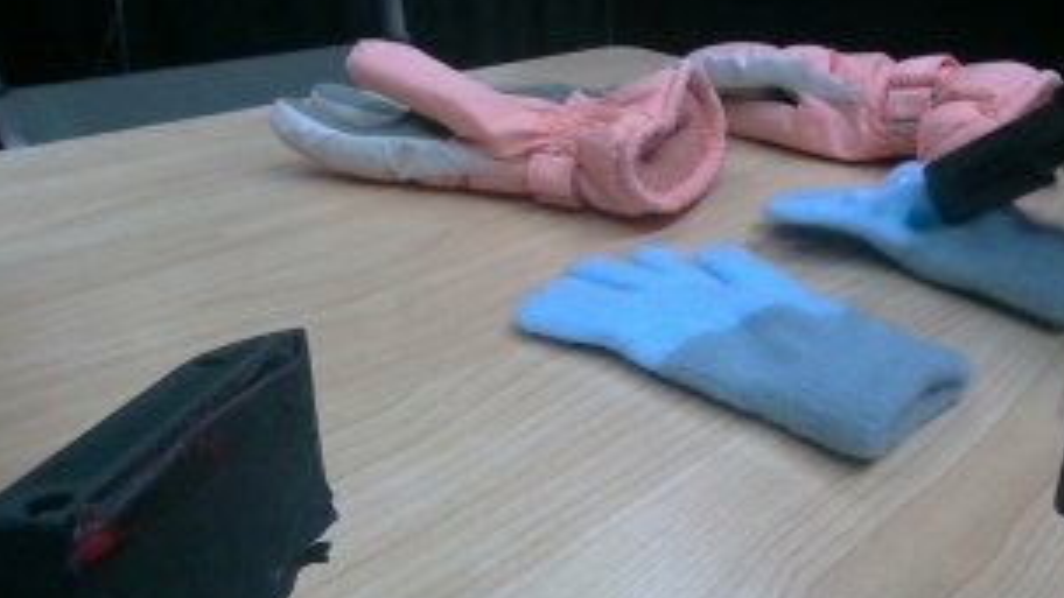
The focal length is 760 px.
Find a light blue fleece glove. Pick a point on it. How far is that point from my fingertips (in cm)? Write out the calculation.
Where the fingertips would meet: at (684, 386), depth ≈ 11.4 cm
Light blue fleece glove: at (708, 319), depth ≈ 23.5 cm
Forward = object depth - fingertip depth = 23.5 - 11.4 = 12.1 cm
Right of the fingertips ≈ 1.8 cm
Down from the fingertips ≈ -1.3 cm
Total distance = sqrt(forward^2 + right^2 + down^2) = sqrt(12.1^2 + 1.8^2 + (-1.3)^2) = 12.3 cm
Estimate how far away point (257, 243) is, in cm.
31.0
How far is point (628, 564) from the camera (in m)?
0.169
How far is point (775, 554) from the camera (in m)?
0.172
